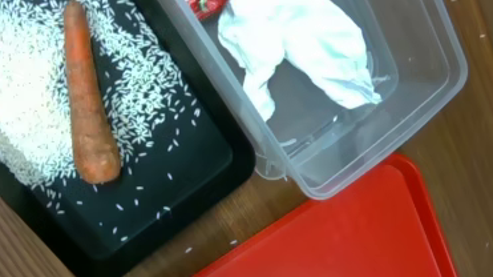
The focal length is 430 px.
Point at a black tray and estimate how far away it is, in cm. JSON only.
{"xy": [211, 165], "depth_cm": 41.6}
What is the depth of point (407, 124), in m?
0.362
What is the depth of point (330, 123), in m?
0.444
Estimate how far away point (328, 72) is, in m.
0.399
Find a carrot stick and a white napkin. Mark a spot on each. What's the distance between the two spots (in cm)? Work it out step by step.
Carrot stick: pixel (96, 160), depth ≈ 34.3 cm
White napkin: pixel (282, 21), depth ≈ 37.5 cm
Difference across the image ≈ 19.3 cm
Depth difference = 37.5 - 34.3 = 3.2 cm
Straight-line distance = sqrt(difference across the image^2 + depth difference^2) = sqrt(19.3^2 + 3.2^2) = 19.6 cm
